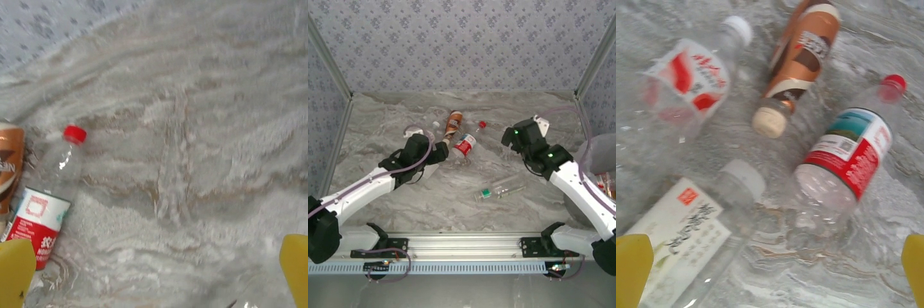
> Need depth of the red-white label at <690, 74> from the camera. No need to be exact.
Roughly 19 centimeters
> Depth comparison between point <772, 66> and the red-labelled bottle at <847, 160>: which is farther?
Point <772, 66>
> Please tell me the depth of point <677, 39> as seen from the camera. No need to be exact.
Roughly 27 centimeters
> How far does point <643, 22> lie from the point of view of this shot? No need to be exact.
Roughly 26 centimeters
